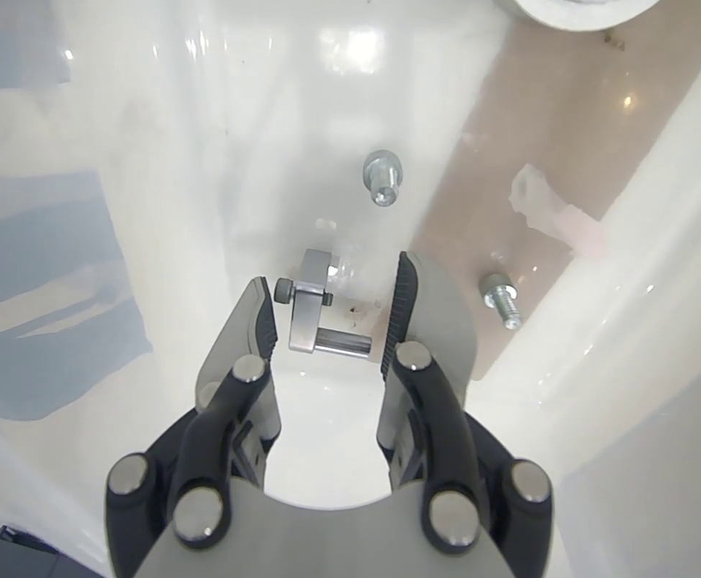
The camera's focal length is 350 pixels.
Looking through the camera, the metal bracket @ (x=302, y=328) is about 0.133 m away.
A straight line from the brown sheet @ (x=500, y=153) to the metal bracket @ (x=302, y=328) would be 0.090 m long.
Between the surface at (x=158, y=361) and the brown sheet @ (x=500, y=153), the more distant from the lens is the surface at (x=158, y=361).
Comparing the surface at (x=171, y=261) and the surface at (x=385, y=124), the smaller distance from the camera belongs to the surface at (x=385, y=124).
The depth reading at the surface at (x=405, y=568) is 0.054 m.
